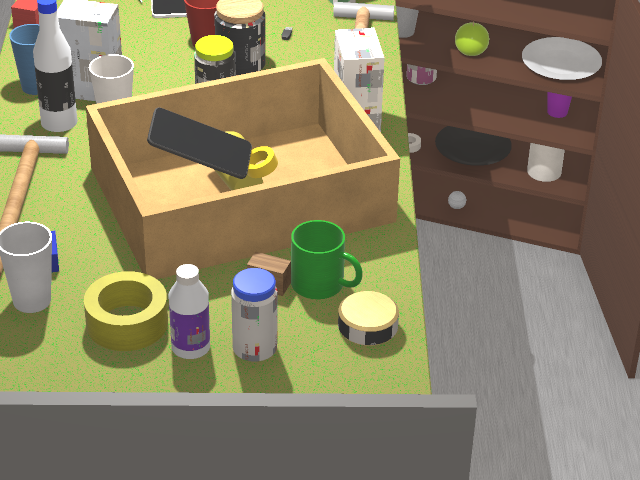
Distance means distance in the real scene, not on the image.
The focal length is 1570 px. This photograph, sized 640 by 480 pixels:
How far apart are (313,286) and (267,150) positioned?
10.08 inches

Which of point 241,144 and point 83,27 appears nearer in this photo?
point 241,144

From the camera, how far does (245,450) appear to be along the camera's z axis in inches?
68.39

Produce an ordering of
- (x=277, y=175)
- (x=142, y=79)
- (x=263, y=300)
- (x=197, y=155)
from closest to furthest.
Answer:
(x=263, y=300) < (x=197, y=155) < (x=277, y=175) < (x=142, y=79)

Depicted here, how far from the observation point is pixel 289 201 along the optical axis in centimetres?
231.3

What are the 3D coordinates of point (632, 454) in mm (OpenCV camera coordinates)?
(663, 455, 3337)

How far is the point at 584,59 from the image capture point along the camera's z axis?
3.69 m

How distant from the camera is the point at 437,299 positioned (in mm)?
3720

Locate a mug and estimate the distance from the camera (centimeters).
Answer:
(320, 260), 223.1 centimeters

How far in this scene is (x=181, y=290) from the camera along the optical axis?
6.926 ft

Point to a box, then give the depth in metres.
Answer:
(361, 68), 2.502 metres

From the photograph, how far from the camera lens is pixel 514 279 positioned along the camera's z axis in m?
3.78

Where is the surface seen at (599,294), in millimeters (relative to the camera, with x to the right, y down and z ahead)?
(658, 128, 3706)

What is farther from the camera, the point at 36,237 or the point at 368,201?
the point at 368,201

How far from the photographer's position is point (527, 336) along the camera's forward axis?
3623 millimetres

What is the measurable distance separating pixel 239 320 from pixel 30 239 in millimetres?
339

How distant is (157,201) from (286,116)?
281 mm

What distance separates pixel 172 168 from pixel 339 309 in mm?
455

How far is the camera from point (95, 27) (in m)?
2.57
